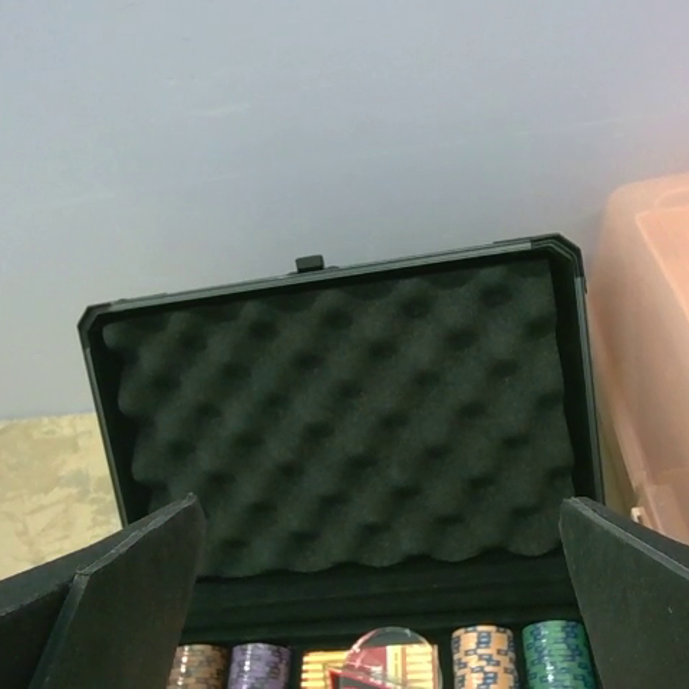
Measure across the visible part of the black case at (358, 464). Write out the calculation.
True span ≈ 31.9 cm
Edges: (117, 494), (595, 435)
Apparent span = √((595 - 117)² + (494 - 435)²) = 482 px
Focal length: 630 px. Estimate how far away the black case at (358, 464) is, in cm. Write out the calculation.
Distance from the camera = focal length · true span / apparent span = 630 · 31.9 / 482 = 41.7 cm
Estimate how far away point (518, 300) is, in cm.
38.4
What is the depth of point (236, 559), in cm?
43.2
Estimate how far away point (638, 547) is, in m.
0.103
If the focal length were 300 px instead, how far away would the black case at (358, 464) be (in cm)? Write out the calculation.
Distance from the camera = focal length · true span / apparent span = 300 · 31.9 / 482 = 19.9 cm
